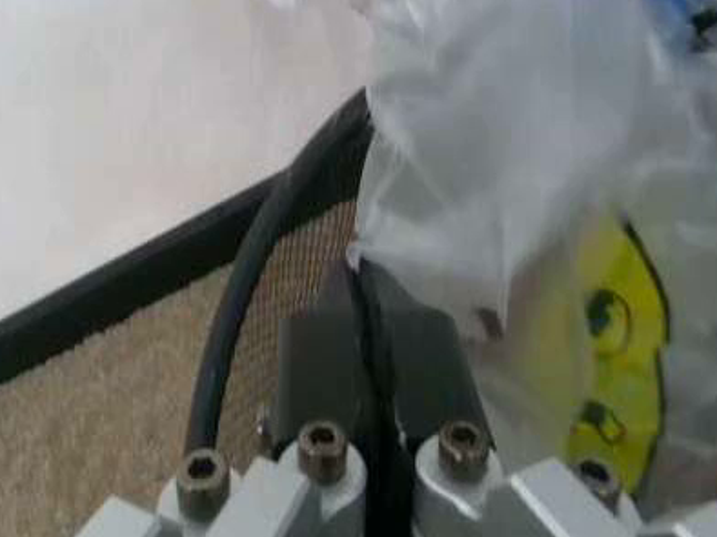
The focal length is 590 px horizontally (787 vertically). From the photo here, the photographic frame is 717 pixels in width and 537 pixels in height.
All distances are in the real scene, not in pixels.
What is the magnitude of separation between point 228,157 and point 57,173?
12.0cm

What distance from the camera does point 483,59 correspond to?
151mm

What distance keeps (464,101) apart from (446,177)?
1.5 centimetres

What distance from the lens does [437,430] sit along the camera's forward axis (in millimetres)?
99

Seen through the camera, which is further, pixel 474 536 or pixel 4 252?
pixel 4 252

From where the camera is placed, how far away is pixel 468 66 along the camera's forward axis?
150 millimetres

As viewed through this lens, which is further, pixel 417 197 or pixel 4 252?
pixel 4 252

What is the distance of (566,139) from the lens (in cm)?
15.2

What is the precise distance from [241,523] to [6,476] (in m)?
0.460

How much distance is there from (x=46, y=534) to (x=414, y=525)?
418 millimetres

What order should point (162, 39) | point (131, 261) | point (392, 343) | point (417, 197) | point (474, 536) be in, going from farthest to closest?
point (131, 261)
point (162, 39)
point (417, 197)
point (392, 343)
point (474, 536)

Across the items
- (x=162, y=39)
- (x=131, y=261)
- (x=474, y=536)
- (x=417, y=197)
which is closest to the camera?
(x=474, y=536)

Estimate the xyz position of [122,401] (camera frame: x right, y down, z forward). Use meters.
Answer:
(-0.189, 0.080, 0.456)

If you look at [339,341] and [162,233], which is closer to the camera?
[339,341]

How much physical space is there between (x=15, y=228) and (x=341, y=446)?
15.18 inches

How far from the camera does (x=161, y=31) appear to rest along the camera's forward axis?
35.6cm

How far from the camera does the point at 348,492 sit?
88 mm

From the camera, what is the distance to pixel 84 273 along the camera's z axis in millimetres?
444

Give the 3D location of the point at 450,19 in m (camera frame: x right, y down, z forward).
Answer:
(0.022, -0.046, 0.150)

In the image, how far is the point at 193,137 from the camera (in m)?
0.413

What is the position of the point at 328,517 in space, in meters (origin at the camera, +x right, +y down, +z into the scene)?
(-0.004, 0.028, 0.086)

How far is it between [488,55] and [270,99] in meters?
0.294

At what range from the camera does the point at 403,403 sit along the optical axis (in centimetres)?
10.3
